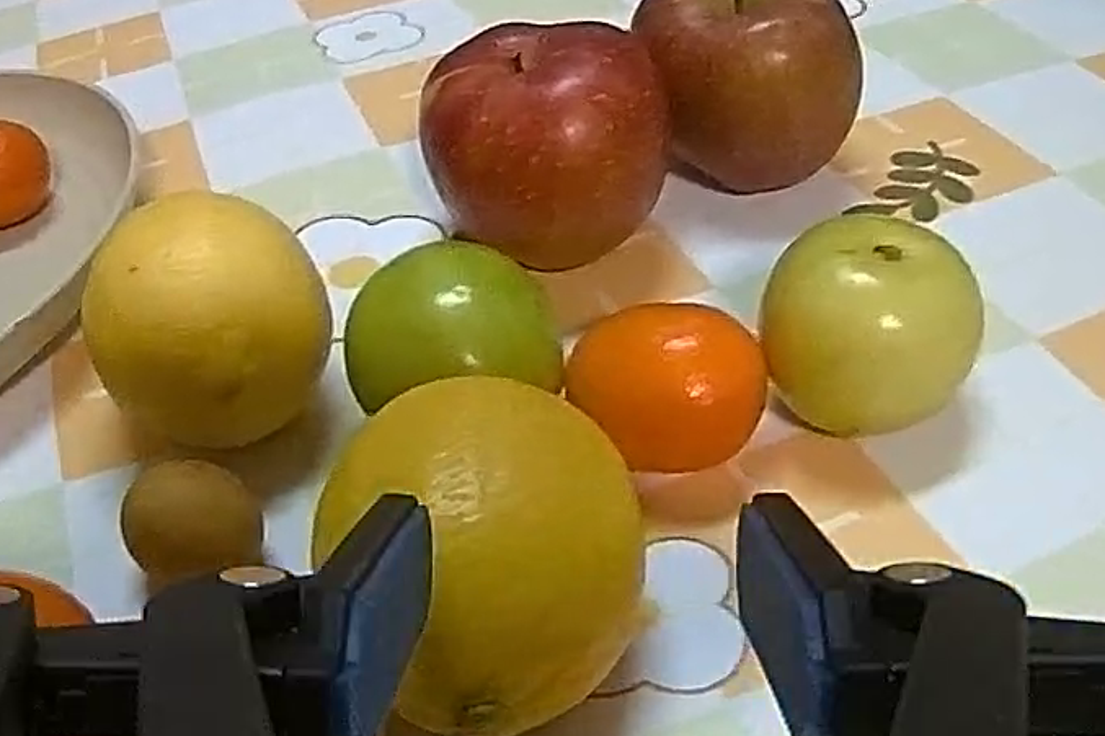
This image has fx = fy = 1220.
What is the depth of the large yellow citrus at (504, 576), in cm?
20.1
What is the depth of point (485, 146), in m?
0.282
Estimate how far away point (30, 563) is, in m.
0.241
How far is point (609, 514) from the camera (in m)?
0.189
